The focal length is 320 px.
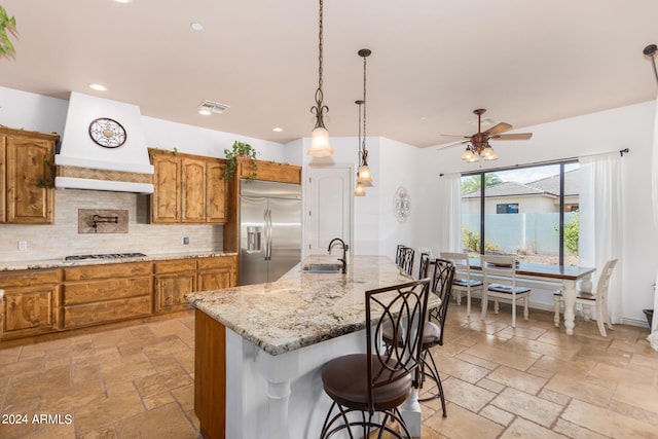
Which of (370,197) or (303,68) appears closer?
(303,68)

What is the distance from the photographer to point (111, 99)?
386 cm

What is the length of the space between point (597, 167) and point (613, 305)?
1807 millimetres

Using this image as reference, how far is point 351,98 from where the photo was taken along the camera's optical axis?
12.4ft

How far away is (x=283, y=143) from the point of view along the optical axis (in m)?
5.98

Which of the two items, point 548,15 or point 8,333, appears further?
point 8,333

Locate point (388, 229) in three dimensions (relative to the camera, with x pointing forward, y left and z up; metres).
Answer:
(5.70, -1.06, -0.18)

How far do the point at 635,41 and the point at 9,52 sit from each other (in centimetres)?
540

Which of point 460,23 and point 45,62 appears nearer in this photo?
point 460,23

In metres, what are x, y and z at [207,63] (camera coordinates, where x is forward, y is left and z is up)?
(2.98, 1.14, 1.46)

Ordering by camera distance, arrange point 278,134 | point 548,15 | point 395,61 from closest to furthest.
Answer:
point 548,15
point 395,61
point 278,134

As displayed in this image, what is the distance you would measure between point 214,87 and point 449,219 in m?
4.38

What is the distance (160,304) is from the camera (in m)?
4.12

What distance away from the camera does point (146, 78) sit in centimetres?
329

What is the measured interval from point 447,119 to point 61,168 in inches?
191

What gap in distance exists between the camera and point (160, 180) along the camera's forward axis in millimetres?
4320

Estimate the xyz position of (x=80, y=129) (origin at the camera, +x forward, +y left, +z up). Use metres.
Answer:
(3.68, 2.88, 1.05)

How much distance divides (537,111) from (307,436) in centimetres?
461

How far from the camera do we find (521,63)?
2941mm

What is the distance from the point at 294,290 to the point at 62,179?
3184 mm

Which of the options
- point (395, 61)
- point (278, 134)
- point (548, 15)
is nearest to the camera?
point (548, 15)

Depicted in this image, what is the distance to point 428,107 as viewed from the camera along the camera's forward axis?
13.4ft

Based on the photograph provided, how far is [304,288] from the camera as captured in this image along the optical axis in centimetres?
212
